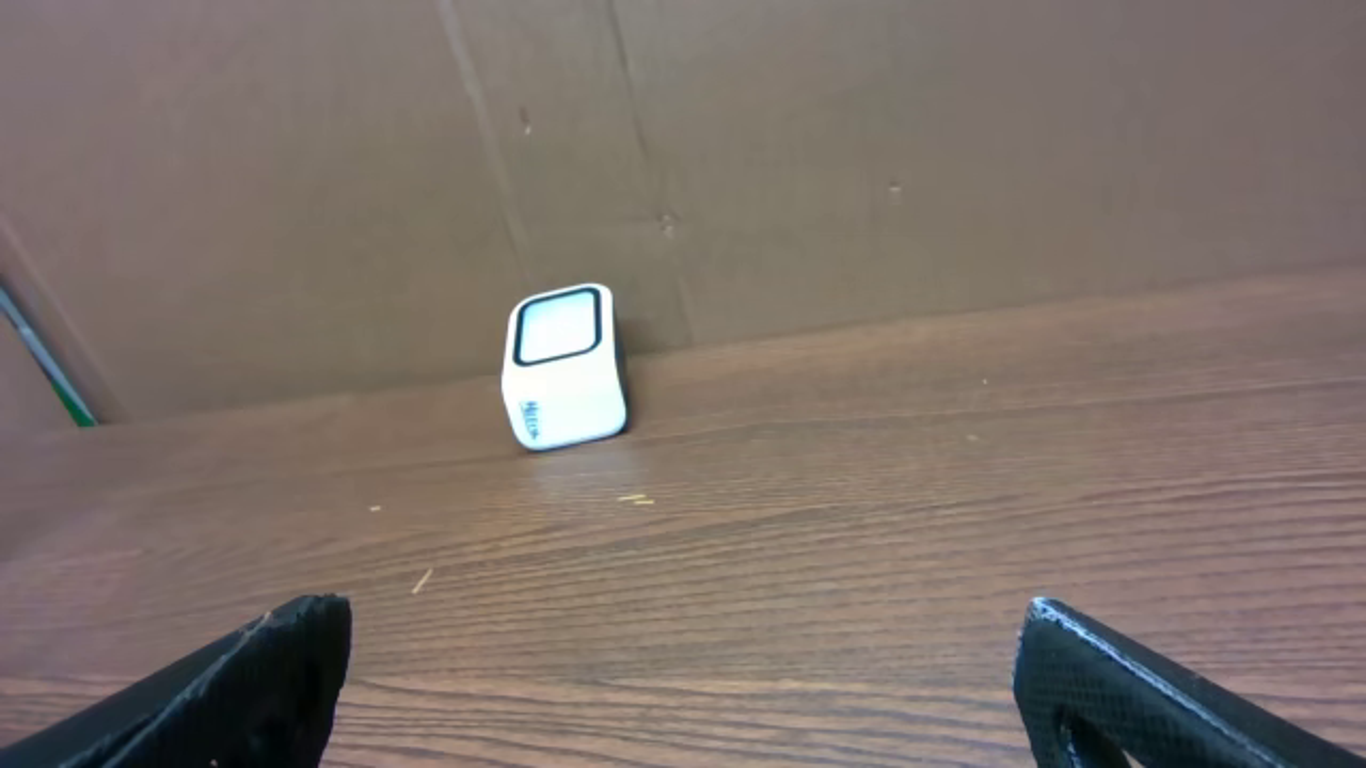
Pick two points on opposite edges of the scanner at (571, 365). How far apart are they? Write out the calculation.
Actual size ≈ 9.3 cm
Opposite edges: (501, 377), (619, 358)
Size in pixels = sqrt((619 - 501)^2 + (377 - 358)^2) = 120 px
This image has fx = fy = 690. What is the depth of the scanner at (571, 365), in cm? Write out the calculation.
Depth = focal length * actual size / size in pixels = 690 * 9.3 / 120 = 53.5 cm
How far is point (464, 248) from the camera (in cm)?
67.3
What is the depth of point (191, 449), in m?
0.73
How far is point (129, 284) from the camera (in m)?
0.80
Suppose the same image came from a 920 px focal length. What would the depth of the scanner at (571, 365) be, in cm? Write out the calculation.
Depth = focal length * actual size / size in pixels = 920 * 9.3 / 120 = 71.3 cm
